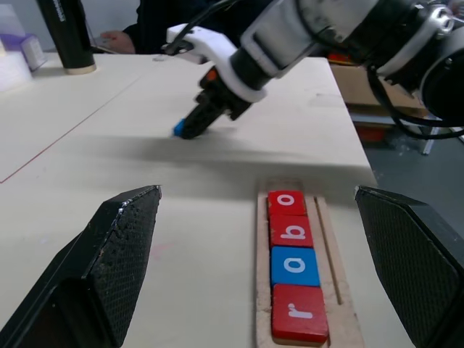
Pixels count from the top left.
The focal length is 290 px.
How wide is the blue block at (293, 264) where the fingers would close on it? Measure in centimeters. The blue block at (293, 264) has a width of 3.1 centimeters.
